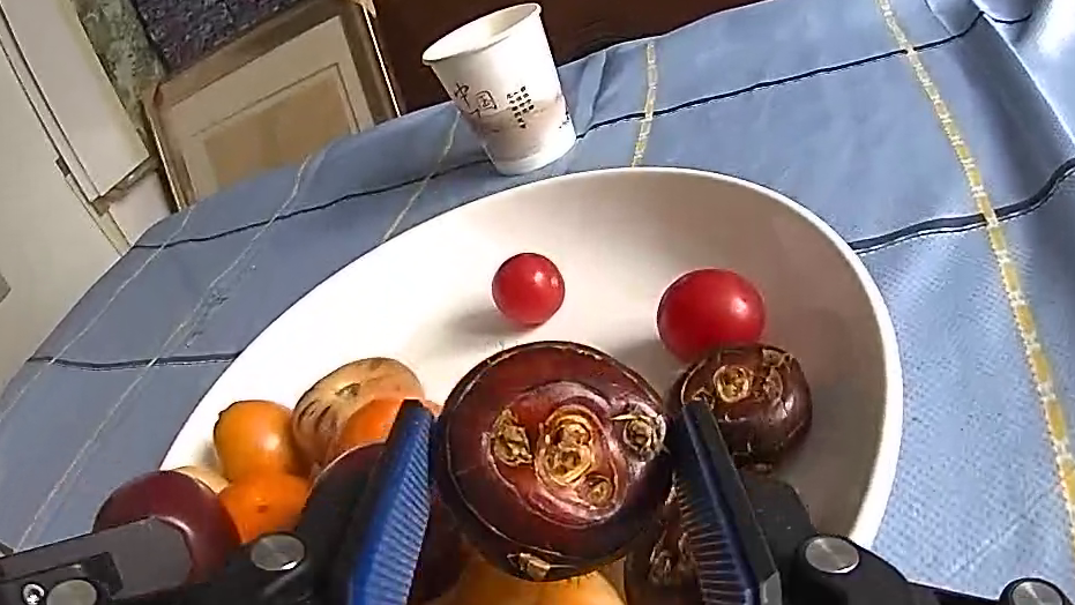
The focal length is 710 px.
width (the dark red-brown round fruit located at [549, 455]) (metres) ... 0.04
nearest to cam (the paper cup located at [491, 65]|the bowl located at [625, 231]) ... bowl
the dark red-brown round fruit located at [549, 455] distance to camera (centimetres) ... 11
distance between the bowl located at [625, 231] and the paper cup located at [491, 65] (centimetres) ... 15
